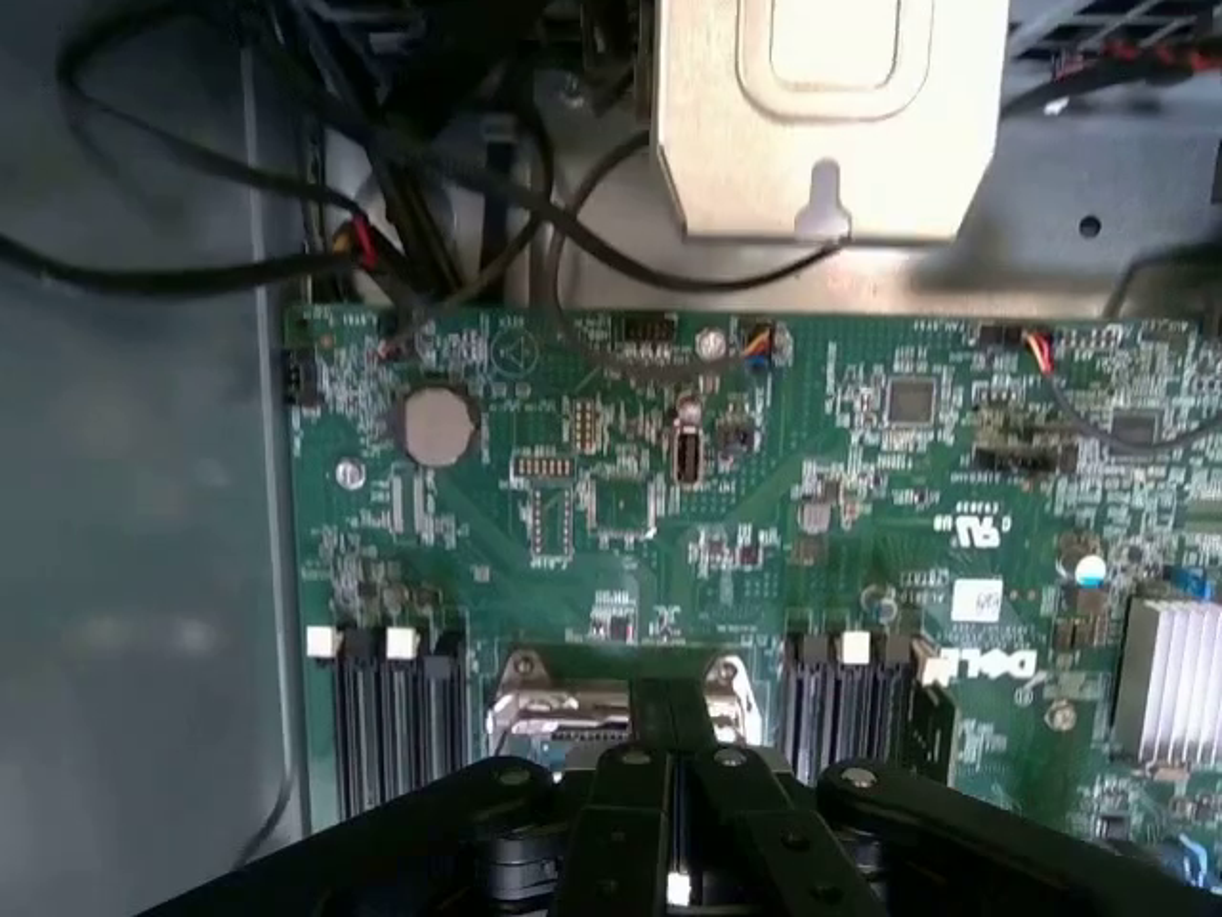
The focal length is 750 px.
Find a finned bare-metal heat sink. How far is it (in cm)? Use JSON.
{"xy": [1169, 675], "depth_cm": 19.2}
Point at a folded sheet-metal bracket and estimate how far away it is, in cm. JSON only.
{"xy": [831, 113], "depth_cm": 10.5}
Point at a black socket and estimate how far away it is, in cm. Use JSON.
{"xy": [445, 713], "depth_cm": 20.9}
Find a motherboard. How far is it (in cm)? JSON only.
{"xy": [631, 499], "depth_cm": 20.0}
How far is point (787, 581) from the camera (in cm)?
20.3
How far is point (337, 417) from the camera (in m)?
0.199
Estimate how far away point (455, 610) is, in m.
0.207
